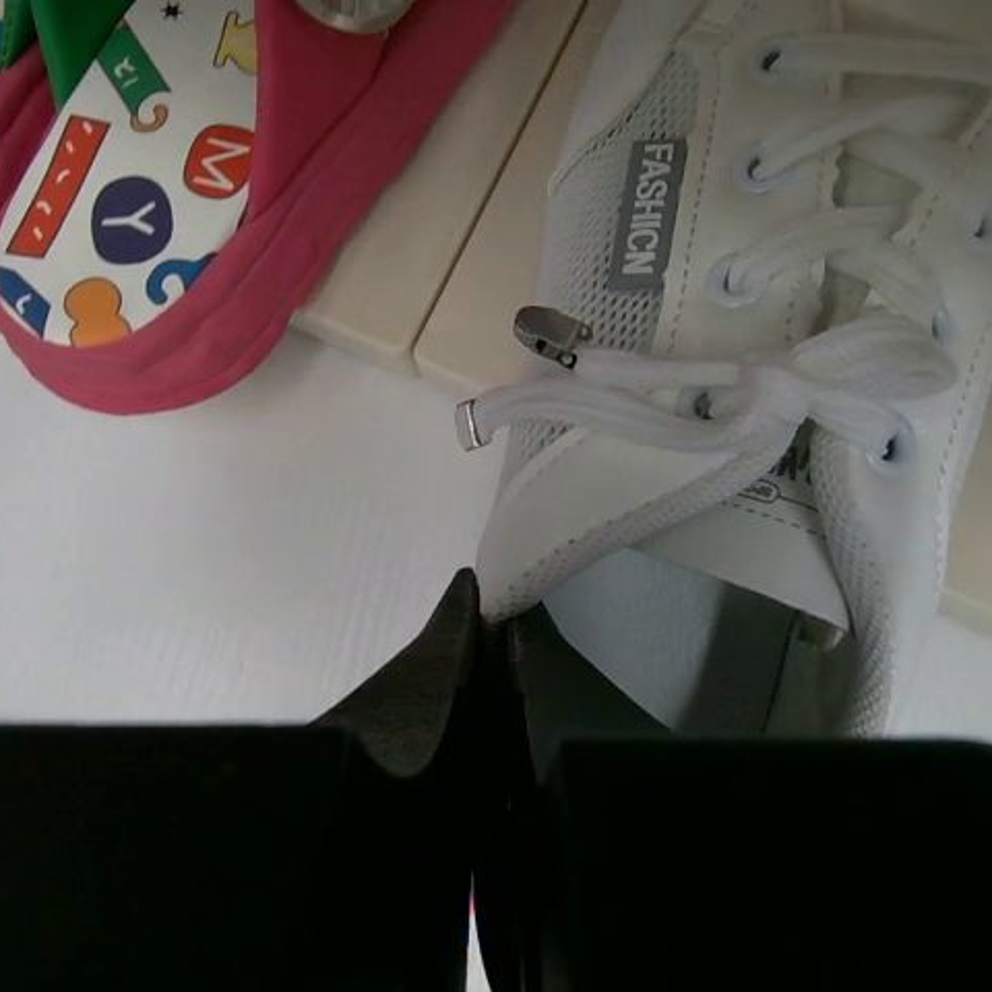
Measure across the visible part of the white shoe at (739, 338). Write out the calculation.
Physical size ~ 7.6 cm
Opposite edges: (542, 276), (980, 414)
Apparent size = sqrt((980 - 542)**2 + (414 - 276)**2) = 459 px
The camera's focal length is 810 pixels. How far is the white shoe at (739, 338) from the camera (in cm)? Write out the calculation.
Depth = focal length * physical size / apparent size = 810 * 7.6 / 459 = 13.4 cm
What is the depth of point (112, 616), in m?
0.271
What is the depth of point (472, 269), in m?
0.248
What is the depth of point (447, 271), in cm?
24.9
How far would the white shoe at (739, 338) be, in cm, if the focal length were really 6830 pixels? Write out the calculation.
Depth = focal length * physical size / apparent size = 6830 * 7.6 / 459 = 113.1 cm
